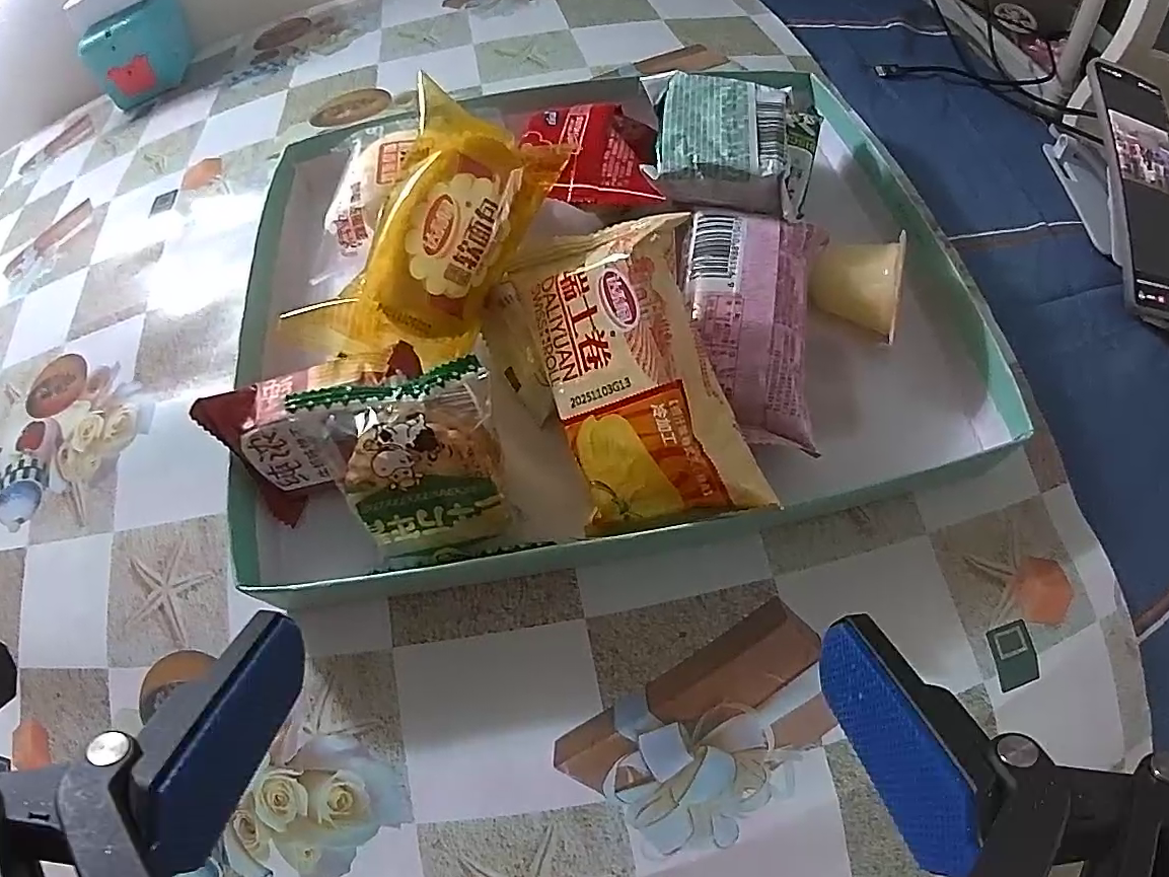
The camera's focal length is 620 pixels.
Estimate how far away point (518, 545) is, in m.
0.21
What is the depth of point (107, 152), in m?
0.36
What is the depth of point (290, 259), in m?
0.27
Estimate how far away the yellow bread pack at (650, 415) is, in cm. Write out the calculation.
Physical size ~ 9.2 cm
Opposite edges: (593, 234), (682, 516)
Size in the image = sqrt((682 - 593)**2 + (516 - 234)**2) = 296 px
Depth = focal length * physical size / size in the image = 620 * 9.2 / 296 = 19.3 cm
